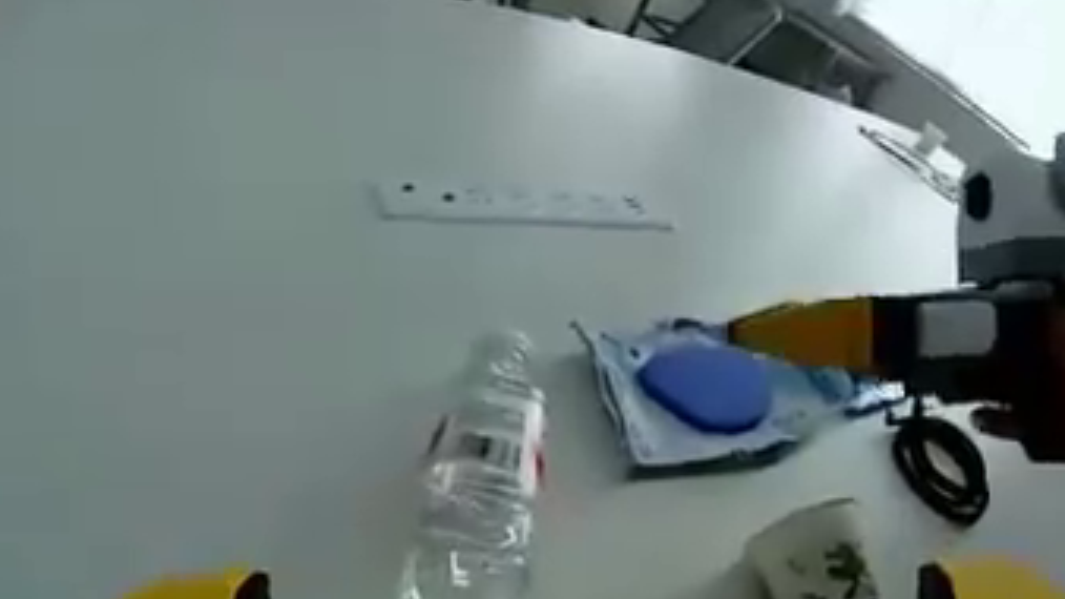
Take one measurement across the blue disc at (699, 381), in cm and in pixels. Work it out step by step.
True size ≈ 9.6 cm
Edge pixels: (650, 356), (768, 416)
Size in pixels = √((768 − 650)² + (416 − 356)²) = 132 px
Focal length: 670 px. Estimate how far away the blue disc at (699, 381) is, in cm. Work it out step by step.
Distance = focal length × true size / size in pixels = 670 × 9.6 / 132 = 48.7 cm
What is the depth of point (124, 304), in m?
0.31
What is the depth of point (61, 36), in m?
0.48
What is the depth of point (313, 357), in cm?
35.0
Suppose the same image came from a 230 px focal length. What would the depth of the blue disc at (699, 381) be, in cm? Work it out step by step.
Distance = focal length × true size / size in pixels = 230 × 9.6 / 132 = 16.7 cm
